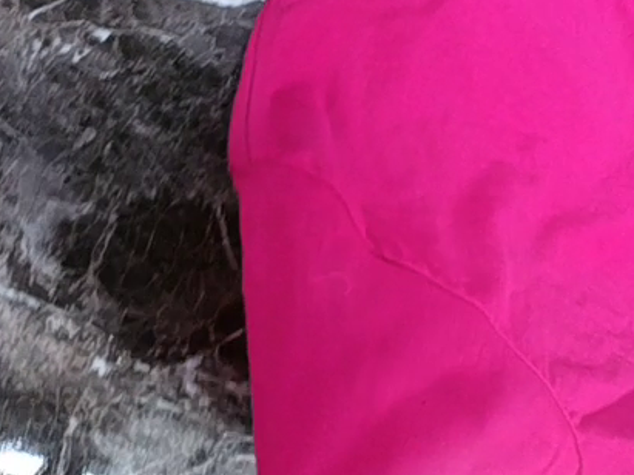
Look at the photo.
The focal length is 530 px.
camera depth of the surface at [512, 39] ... 11 inches
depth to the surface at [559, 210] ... 11 inches
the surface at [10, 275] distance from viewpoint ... 8 inches
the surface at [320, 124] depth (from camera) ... 10 inches
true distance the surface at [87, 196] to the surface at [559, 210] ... 10 inches
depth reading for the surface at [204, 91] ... 10 inches
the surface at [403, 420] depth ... 9 inches
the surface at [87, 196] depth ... 9 inches
